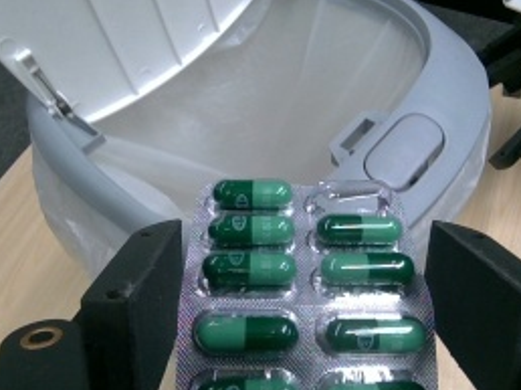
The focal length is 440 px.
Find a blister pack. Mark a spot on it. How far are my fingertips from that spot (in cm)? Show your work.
Where the fingertips would meet: at (303, 251), depth ≈ 11.4 cm
Blister pack: at (305, 336), depth ≈ 8.7 cm
Forward = object depth − fingertip depth = 8.7 − 11.4 = -2.7 cm
Right of the fingertips ≈ -0.2 cm
Down from the fingertips ≈ 1.5 cm
Distance = √(forward² + right² + down²) = √((-2.7)² + (-0.2)² + 1.5²) = 3.1 cm
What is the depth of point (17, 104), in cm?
159.7
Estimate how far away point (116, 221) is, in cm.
17.7
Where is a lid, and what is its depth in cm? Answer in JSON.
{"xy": [110, 35], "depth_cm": 21.3}
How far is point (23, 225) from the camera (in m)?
0.48
